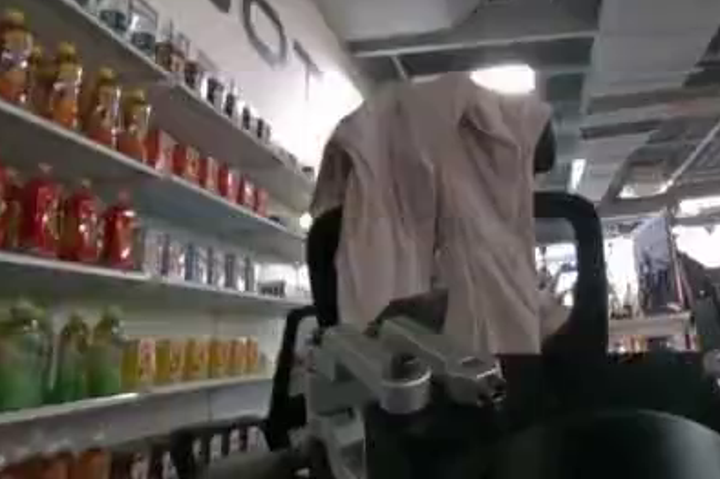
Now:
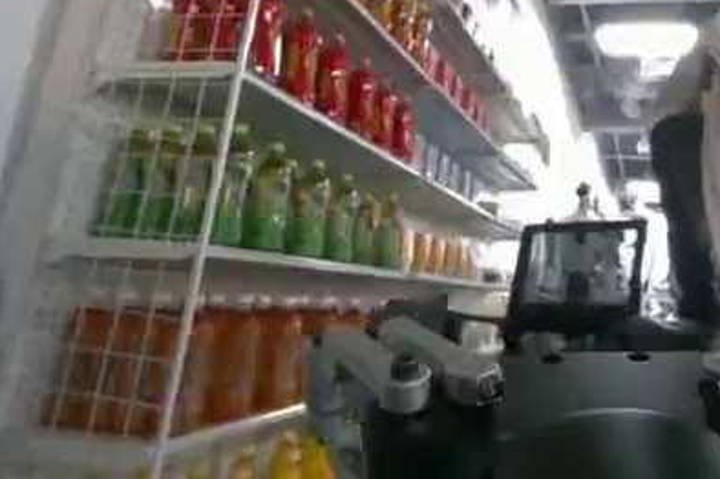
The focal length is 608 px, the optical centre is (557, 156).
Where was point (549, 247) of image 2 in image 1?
hidden
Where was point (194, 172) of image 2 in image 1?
out of view
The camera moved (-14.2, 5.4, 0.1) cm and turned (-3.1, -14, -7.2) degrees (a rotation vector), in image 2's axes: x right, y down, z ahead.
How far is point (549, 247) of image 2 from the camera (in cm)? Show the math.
Same point in image 1: hidden, so can't triangulate
Depth ≈ 155.0 cm
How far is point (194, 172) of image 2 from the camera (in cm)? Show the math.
Same point in image 1: out of view, so can't triangulate
Depth ≈ 82.7 cm
